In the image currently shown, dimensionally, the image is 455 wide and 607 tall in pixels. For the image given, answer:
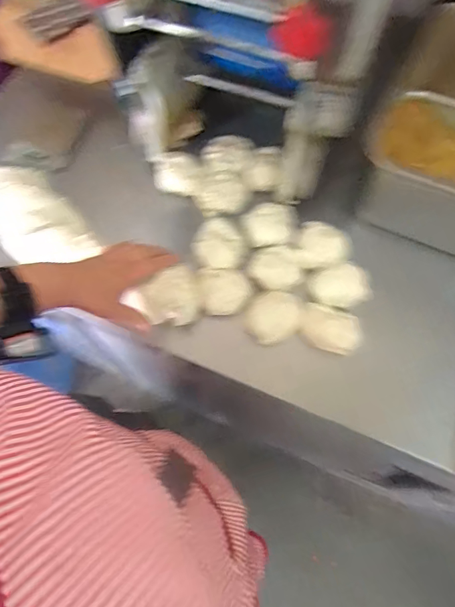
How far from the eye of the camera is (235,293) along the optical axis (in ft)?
1.918

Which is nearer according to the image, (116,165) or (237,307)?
(237,307)

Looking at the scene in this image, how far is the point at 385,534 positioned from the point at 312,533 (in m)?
0.199

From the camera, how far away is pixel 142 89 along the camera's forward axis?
22.28 inches

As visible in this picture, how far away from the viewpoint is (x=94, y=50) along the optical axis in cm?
67.7

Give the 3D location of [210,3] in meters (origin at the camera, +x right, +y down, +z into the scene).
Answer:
(-0.019, -0.328, 0.459)

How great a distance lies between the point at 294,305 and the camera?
0.559m

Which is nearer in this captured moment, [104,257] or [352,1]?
[352,1]

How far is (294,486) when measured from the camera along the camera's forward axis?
123.3 centimetres

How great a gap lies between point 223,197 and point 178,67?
0.186 m

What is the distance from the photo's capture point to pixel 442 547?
1093 mm

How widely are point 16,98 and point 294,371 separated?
2.147 feet

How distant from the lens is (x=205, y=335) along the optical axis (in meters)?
0.577

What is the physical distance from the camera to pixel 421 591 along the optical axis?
1092 mm

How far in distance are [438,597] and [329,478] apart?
0.375 m

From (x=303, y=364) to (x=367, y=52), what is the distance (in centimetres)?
38.4

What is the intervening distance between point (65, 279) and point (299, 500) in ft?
3.385

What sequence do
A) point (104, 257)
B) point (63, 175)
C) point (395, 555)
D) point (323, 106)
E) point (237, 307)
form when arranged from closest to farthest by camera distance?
point (323, 106) → point (104, 257) → point (237, 307) → point (63, 175) → point (395, 555)

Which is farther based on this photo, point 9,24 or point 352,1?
point 9,24

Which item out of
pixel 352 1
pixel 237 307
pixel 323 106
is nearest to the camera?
pixel 352 1

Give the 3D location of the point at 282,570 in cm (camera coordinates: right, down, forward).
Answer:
(15.8, 76.2, 120.2)

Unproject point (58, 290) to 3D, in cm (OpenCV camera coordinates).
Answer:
(-19.7, -1.5, 49.1)

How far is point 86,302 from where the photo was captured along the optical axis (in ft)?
1.659
